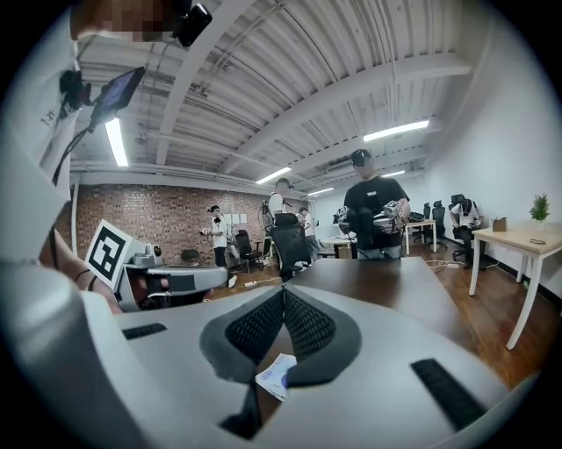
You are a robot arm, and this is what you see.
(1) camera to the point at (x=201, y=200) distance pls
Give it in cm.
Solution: 327.4 centimetres
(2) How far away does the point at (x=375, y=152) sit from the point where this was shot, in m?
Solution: 3.296 metres
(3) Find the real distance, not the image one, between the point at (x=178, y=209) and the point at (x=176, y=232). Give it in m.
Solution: 0.589 metres
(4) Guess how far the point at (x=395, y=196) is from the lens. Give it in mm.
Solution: 794 millimetres
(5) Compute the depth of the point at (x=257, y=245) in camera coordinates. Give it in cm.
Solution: 390.6 centimetres
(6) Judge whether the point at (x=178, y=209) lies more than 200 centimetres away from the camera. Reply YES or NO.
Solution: YES
